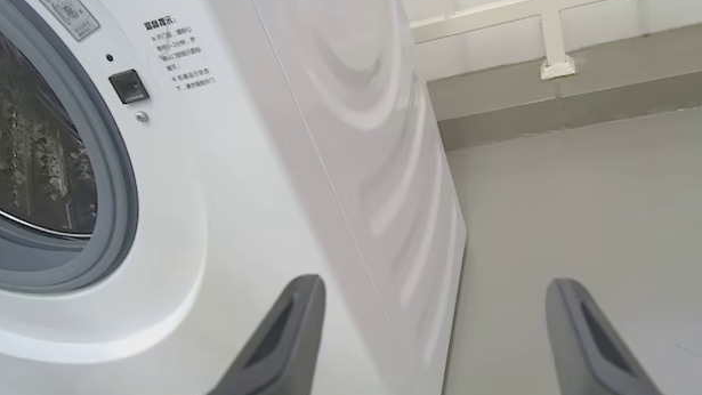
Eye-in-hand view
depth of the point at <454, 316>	754 mm
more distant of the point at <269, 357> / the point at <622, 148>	the point at <622, 148>
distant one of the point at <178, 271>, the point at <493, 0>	the point at <493, 0>
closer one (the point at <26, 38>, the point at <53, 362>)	the point at <26, 38>
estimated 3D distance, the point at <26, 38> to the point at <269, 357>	398 mm
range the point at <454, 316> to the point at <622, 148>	466 mm
